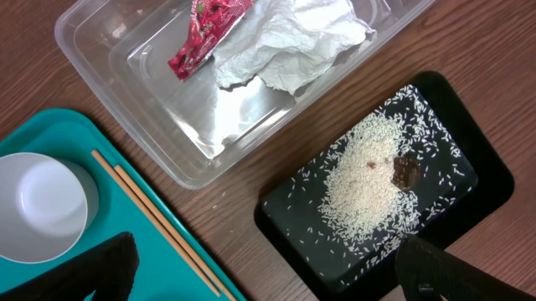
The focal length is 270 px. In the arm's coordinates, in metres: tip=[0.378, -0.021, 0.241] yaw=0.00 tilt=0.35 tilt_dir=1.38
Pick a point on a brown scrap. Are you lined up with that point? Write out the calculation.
Brown scrap: pixel (405, 170)
Where the gripper would land: (252, 160)
Gap right in the picture ≈ 0.194 m
Gap up in the picture ≈ -0.012 m
Picture right, in the arm's axes = (cos(yaw), sin(yaw)) = (cos(0.00), sin(0.00)) = (1.000, 0.000)
Picture up, in the arm's axes = (-sin(yaw), cos(yaw)) = (0.000, 1.000)
Move = gap right × picture right + gap up × picture up = 0.194 × (1.000, 0.000) + (-0.012) × (0.000, 1.000) = (0.194, -0.012) m
Target = tip + move = (0.378, -0.021) + (0.194, -0.012) = (0.572, -0.033) m
Length of the move = √(0.194² + (-0.012)²) = 0.194 m
Lined up (within 0.02 m)? 0.194 ≥ 0.02, so no
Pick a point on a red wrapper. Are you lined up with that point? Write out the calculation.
Red wrapper: pixel (205, 33)
Where the gripper would land: (252, 160)
Gap right in the picture ≈ -0.051 m
Gap up in the picture ≈ 0.141 m
Picture right, in the arm's axes = (cos(yaw), sin(yaw)) = (cos(0.00), sin(0.00)) = (1.000, 0.000)
Picture up, in the arm's axes = (-sin(yaw), cos(yaw)) = (0.000, 1.000)
Move = gap right × picture right + gap up × picture up = -0.051 × (1.000, 0.000) + 0.141 × (0.000, 1.000) = (-0.051, 0.141) m
Target = tip + move = (0.378, -0.021) + (-0.051, 0.141) = (0.327, 0.120) m
Length of the move = √((-0.051)² + 0.141²) = 0.150 m
Lined up (within 0.02 m)? 0.150 ≥ 0.02, so no
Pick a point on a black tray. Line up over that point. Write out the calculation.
Black tray: pixel (469, 133)
Where the gripper would land: (252, 160)
Gap right in the picture ≈ 0.263 m
Gap up in the picture ≈ 0.037 m
Picture right, in the arm's axes = (cos(yaw), sin(yaw)) = (cos(0.00), sin(0.00)) = (1.000, 0.000)
Picture up, in the arm's axes = (-sin(yaw), cos(yaw)) = (0.000, 1.000)
Move = gap right × picture right + gap up × picture up = 0.263 × (1.000, 0.000) + 0.037 × (0.000, 1.000) = (0.263, 0.037) m
Target = tip + move = (0.378, -0.021) + (0.263, 0.037) = (0.641, 0.016) m
Length of the move = √(0.263² + 0.037²) = 0.266 m
Lined up before moving (within 0.02 m)? 0.266 ≥ 0.02, so no
